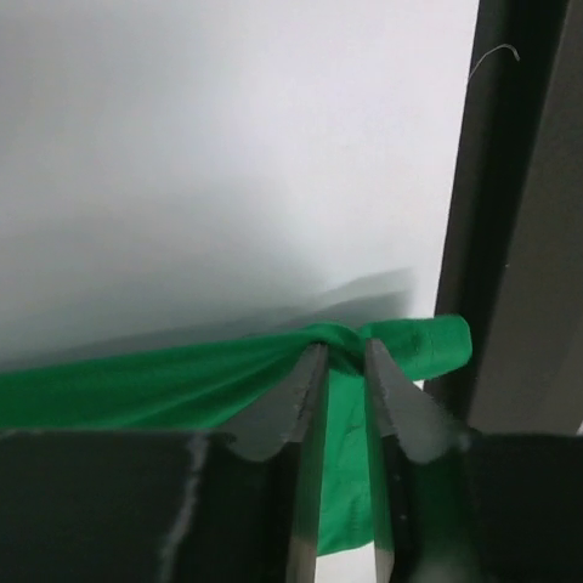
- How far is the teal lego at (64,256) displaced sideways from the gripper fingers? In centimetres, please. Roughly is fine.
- no teal lego visible
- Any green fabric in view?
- yes
